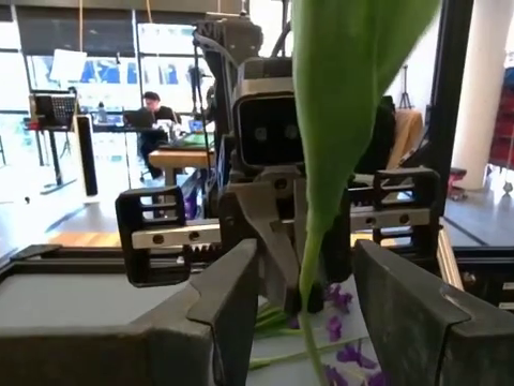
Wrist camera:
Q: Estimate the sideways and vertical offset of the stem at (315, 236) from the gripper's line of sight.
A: Right 3 mm; up 6 mm
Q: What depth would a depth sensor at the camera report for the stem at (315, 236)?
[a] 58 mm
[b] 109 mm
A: [b] 109 mm
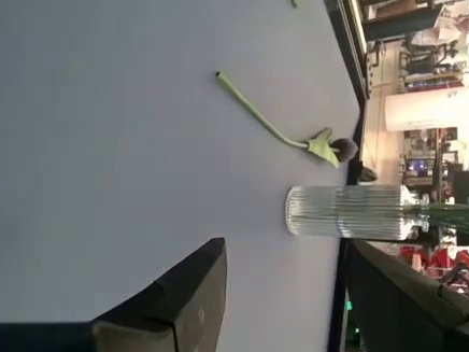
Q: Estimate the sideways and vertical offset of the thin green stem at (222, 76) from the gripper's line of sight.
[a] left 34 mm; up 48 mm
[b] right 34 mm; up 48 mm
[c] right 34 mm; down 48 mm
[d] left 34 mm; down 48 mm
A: [a] left 34 mm; up 48 mm
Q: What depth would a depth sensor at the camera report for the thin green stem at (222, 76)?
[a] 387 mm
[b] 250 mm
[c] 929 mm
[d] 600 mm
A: [b] 250 mm
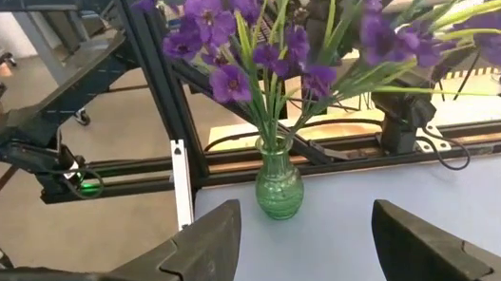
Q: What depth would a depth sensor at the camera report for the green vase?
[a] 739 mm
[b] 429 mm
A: [b] 429 mm
